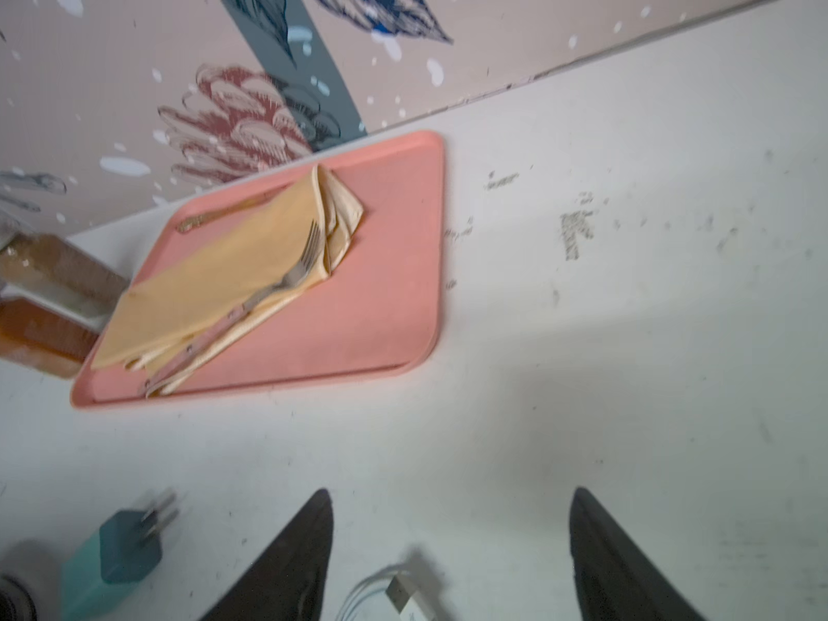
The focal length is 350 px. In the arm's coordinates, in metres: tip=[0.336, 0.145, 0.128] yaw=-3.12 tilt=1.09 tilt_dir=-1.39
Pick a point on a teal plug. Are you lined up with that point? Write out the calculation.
Teal plug: pixel (117, 557)
Spot straight below the gripper: (512, 535)
Error right in the picture ≈ -0.248 m
Error up in the picture ≈ -0.012 m
Picture right, in the arm's axes = (cos(yaw), sin(yaw)) = (cos(-3.12), sin(-3.12)) = (-1.000, -0.022)
Picture up, in the arm's axes = (-sin(yaw), cos(yaw)) = (0.022, -1.000)
Move = error right × picture right + error up × picture up = -0.248 × (-1.000, -0.022) + (-0.012) × (0.022, -1.000) = (0.248, 0.017) m
New position = tip + move = (0.336, 0.145) + (0.248, 0.017) = (0.584, 0.162) m
Distance to move = √(0.248² + 0.017²) = 0.249 m
Lined up (within 0.02 m)? 0.249 ≥ 0.02, so no
